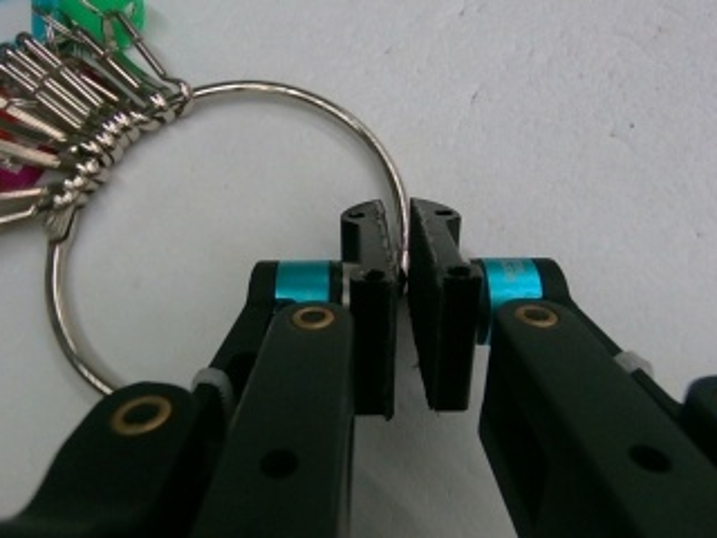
the spot at pixel (220, 151) depth estimate ... 12.7 cm.
viewer distance to the spot at pixel (23, 377) ... 10.3 cm.
the spot at pixel (220, 151) to the spot at pixel (299, 247) straight line ... 3.6 cm.
distance camera to the spot at pixel (431, 43) ... 14.2 cm.
